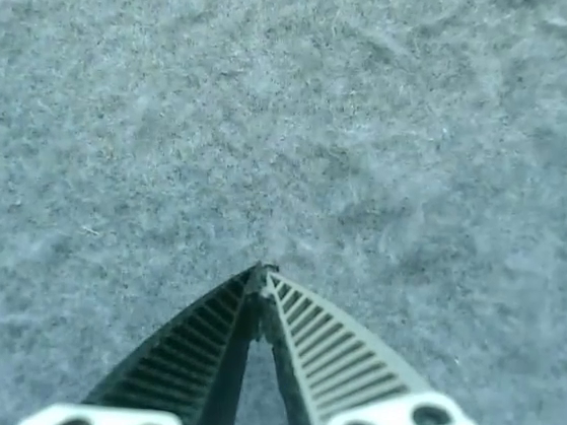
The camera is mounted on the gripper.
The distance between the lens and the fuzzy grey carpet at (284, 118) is 0.152 m.
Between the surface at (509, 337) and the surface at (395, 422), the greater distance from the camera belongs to the surface at (509, 337).
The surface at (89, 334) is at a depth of 0.144 m.
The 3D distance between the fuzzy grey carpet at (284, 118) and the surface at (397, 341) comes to 0.079 m.
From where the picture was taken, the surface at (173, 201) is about 0.150 m away.
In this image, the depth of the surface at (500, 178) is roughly 0.145 m.
